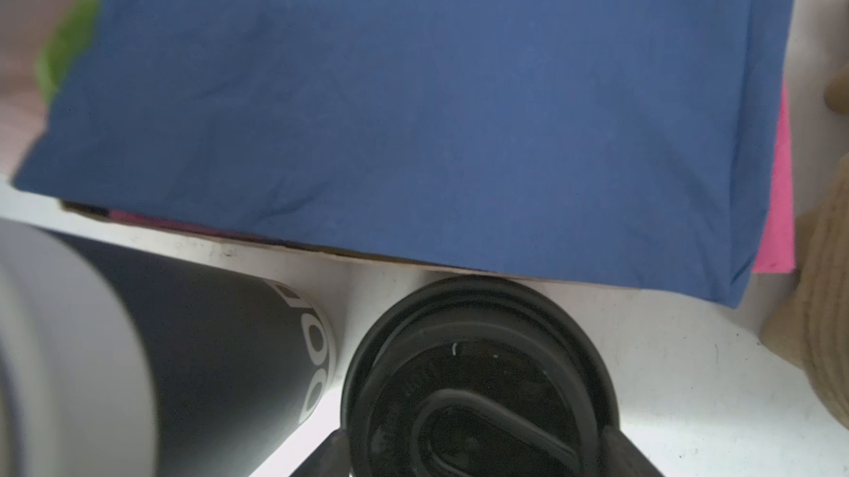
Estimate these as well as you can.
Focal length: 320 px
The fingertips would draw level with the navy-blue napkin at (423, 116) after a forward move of 45 mm.
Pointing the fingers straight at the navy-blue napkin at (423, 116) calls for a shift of 13 mm to the left and 81 mm up.
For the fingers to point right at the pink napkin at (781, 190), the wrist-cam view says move up.
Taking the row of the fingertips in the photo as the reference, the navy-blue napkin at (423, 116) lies above it.
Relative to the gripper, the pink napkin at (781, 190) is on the right.
